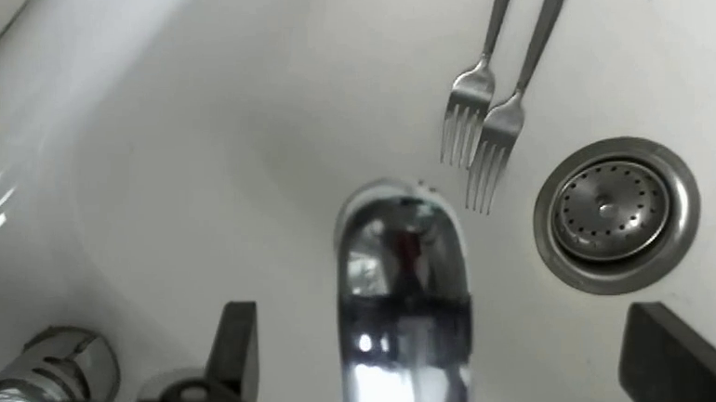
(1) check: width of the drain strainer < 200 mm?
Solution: yes
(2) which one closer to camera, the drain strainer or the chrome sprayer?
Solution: the chrome sprayer
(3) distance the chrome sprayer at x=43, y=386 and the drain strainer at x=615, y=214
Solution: 397 mm
